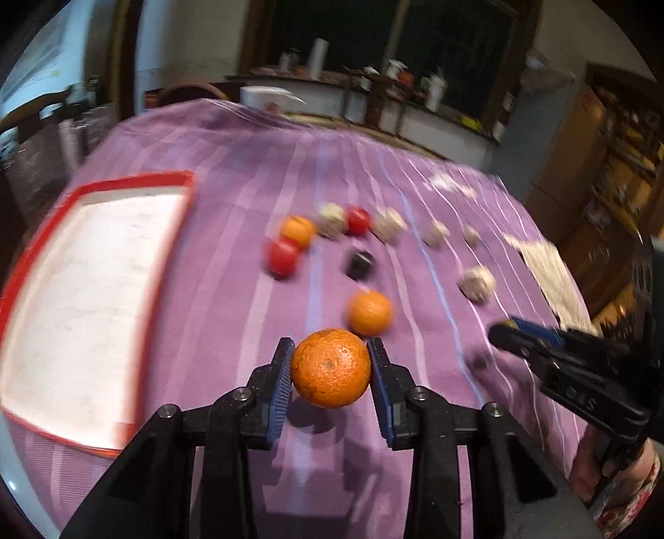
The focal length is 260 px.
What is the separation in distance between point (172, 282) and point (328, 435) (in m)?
0.166

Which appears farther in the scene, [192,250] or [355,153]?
[355,153]

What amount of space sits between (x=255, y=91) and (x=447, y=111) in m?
1.580

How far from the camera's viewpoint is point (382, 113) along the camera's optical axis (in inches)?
53.16

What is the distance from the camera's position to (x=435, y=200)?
1.287 feet

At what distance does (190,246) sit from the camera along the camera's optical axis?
0.214m

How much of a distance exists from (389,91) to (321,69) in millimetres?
460

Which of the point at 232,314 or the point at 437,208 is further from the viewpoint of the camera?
the point at 437,208

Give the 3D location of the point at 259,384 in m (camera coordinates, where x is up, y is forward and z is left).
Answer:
(-0.038, 0.085, 0.026)

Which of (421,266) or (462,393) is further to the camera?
(421,266)

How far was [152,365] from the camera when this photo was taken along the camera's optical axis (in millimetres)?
135

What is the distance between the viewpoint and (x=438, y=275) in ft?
0.847

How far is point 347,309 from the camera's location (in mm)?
190

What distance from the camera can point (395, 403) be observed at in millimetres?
73

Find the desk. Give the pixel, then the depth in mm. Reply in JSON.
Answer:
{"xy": [233, 290], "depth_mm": 194}

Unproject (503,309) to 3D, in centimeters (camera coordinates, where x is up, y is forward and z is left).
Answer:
(-3.6, 24.6, -20.0)

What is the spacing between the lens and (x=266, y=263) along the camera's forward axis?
0.222 meters

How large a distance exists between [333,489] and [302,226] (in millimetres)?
208
